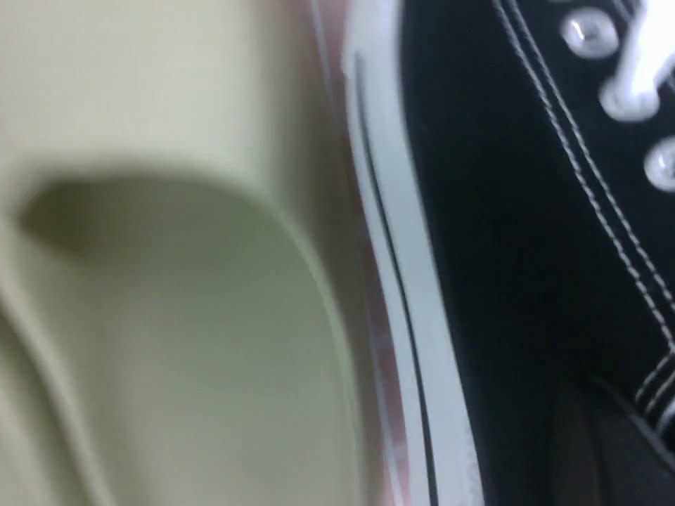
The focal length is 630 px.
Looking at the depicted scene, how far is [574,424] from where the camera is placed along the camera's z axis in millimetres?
102

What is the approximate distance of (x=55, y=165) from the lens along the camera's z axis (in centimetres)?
17.8

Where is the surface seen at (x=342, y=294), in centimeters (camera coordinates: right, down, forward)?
(0.2, 1.4, 20.5)

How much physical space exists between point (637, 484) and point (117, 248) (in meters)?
0.183

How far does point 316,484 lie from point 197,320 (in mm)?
70

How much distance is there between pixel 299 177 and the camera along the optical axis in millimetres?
190

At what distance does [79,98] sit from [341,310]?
3.84 inches

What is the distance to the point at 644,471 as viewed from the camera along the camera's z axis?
8.4 cm

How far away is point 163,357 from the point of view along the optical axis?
0.729 feet

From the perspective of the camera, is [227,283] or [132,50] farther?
[227,283]

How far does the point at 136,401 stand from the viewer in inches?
8.49

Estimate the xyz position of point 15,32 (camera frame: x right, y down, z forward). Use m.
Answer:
(-0.094, -0.064, 0.190)

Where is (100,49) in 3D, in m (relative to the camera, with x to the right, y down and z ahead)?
(-0.067, -0.057, 0.182)

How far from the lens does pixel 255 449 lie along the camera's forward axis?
0.220 meters

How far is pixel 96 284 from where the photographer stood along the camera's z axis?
0.215 metres

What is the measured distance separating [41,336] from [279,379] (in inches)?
2.99

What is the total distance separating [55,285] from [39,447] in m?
0.051

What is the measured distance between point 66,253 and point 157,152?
0.056 metres

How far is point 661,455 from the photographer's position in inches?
3.41
